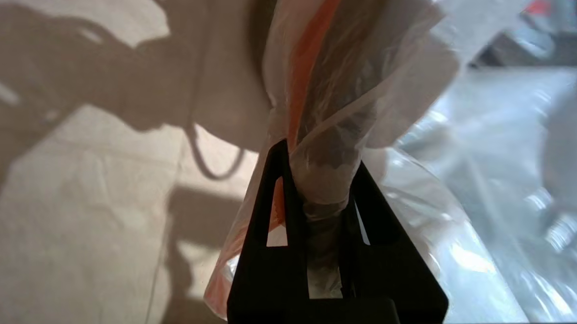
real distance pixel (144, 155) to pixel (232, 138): 0.112m
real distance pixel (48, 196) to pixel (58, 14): 0.223m
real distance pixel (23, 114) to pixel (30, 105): 0.014m
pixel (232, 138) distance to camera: 0.403m
